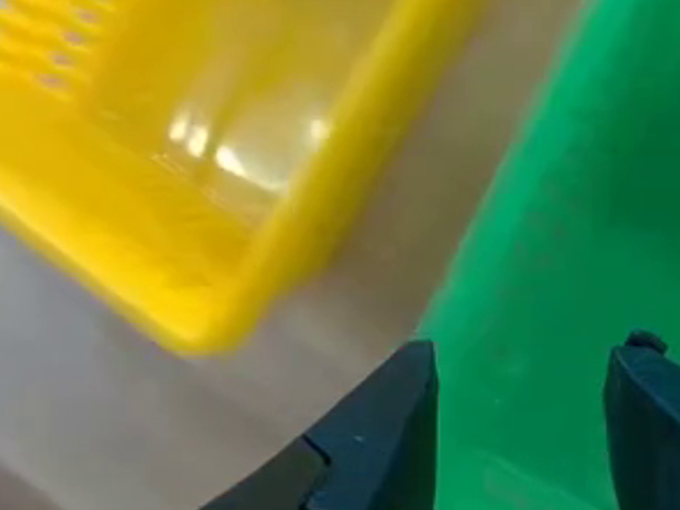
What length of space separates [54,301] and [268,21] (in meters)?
0.13

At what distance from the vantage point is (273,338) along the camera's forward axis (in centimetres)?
26.7

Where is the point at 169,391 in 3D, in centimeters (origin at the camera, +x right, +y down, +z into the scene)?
(-6.0, 4.9, 28.0)

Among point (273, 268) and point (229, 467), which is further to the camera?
point (229, 467)

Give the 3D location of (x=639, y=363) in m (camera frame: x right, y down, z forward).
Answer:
(0.039, 0.014, 0.092)

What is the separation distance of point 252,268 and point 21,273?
0.593 ft

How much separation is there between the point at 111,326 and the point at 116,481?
0.183 feet

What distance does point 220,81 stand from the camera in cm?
26.2

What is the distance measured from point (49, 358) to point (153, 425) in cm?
5.0

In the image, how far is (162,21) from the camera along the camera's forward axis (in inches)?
10.52

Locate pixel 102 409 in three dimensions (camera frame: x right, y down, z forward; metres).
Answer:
(-0.085, 0.056, 0.289)

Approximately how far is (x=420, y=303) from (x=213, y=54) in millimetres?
111

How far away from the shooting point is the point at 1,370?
305mm

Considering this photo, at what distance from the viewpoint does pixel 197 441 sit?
0.902 feet

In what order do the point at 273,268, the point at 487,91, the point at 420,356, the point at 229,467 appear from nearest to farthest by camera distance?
the point at 420,356 < the point at 273,268 < the point at 487,91 < the point at 229,467

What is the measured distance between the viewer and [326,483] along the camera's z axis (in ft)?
0.21

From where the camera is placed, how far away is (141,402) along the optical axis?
283mm

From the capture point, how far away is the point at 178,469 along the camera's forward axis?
277 mm

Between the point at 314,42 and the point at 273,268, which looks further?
the point at 314,42

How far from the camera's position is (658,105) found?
201 mm

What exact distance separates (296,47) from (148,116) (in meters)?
0.06

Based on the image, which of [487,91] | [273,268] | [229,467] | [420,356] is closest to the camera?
[420,356]

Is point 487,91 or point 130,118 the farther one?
point 130,118
